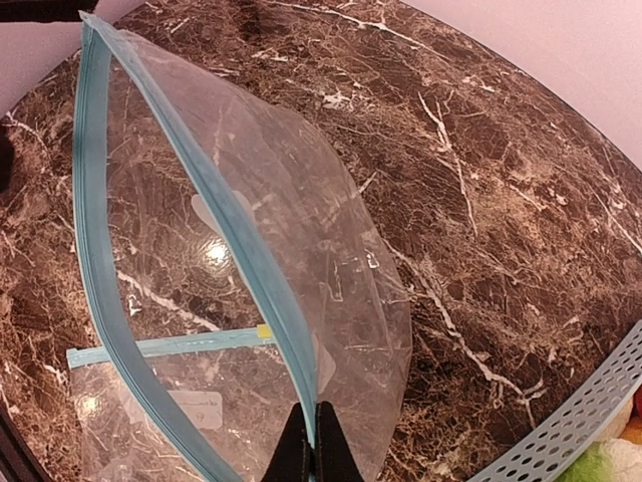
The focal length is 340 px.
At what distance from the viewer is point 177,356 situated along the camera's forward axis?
239mm

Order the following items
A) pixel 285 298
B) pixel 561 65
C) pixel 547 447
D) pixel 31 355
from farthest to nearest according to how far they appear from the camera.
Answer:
pixel 561 65
pixel 31 355
pixel 547 447
pixel 285 298

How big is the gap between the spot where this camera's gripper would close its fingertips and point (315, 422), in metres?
0.012

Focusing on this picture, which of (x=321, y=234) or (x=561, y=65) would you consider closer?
(x=321, y=234)

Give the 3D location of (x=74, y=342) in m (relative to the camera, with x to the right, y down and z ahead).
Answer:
(-0.205, 0.087, 0.241)

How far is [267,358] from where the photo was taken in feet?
0.786

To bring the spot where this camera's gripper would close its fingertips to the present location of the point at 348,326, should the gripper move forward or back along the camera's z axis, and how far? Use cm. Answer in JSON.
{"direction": "forward", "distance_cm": 15.5}

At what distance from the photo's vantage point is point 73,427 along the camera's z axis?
0.214m

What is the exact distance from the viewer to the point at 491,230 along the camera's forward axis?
28.4 centimetres

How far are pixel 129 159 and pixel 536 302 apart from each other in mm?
406

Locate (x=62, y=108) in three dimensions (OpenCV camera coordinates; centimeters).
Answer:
(-31.9, -17.0, 33.9)

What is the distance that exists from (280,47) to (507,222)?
0.317 metres

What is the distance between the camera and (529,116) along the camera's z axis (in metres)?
0.339

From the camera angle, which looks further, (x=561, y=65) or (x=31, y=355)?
(x=561, y=65)

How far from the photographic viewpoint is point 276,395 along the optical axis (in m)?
0.230

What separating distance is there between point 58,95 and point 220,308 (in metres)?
0.380

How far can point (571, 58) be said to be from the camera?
1.069ft

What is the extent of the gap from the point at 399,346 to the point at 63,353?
0.935 ft

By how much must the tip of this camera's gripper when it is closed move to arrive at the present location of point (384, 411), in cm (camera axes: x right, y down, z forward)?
(5.4, 7.3, 13.6)

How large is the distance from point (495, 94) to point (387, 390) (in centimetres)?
34.9

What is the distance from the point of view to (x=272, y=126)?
0.318 m

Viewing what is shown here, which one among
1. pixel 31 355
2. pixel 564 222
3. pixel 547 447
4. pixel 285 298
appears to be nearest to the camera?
pixel 285 298

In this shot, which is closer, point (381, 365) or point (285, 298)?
point (285, 298)

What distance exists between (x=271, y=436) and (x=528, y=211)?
0.304 metres

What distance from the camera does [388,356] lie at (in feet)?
0.799

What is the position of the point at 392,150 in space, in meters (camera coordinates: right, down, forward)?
(0.077, -0.087, 0.312)

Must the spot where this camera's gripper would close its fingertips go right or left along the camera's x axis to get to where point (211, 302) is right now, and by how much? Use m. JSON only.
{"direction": "left", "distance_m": 0.078}
